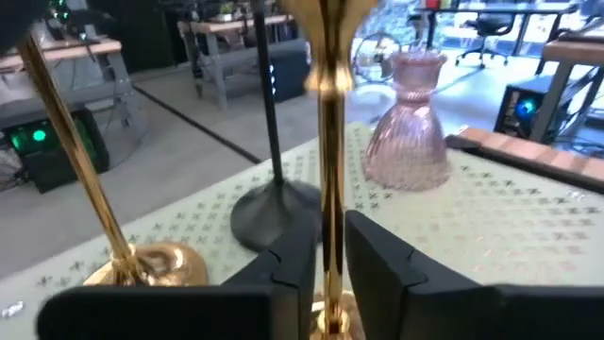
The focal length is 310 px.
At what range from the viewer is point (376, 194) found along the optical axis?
0.757 ft

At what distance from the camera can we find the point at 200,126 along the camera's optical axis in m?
2.892

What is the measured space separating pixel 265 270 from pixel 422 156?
18.9 cm

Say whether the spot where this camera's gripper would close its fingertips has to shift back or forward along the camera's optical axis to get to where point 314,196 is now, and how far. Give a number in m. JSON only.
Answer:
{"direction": "forward", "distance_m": 0.103}

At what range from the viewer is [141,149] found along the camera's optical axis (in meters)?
2.564

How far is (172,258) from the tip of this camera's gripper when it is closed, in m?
0.108

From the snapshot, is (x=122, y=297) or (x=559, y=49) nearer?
(x=122, y=297)

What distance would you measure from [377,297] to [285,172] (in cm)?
19.4

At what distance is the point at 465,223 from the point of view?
197mm

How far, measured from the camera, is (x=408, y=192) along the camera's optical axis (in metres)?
0.230

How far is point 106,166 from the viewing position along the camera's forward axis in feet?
7.539

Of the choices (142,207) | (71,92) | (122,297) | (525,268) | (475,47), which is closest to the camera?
(122,297)

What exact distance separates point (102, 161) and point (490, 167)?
261.0 cm

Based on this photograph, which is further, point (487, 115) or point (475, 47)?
point (475, 47)

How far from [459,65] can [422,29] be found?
0.708m

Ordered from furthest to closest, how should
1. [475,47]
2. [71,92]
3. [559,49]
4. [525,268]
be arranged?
[475,47] → [71,92] → [559,49] → [525,268]

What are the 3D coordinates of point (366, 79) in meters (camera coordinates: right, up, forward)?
(0.779, 1.161, 3.800)

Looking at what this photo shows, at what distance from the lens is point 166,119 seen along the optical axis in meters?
3.129

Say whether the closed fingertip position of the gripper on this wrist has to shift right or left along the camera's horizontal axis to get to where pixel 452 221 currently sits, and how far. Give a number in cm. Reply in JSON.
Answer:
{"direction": "right", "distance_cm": 8.7}

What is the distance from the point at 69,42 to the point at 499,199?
291.8 centimetres

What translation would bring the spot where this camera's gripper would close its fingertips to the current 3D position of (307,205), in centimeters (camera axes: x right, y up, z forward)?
(-0.8, -0.2, 9.2)

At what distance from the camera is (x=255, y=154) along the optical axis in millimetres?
2374

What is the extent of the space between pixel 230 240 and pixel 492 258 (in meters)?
0.156

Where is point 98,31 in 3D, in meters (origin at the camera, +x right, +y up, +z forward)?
(-1.687, 1.161, 2.482)

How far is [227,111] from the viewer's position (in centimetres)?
317.6

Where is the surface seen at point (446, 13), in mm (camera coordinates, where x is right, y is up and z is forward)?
(1901, 2121, 4029)

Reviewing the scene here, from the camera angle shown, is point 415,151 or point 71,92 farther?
point 71,92
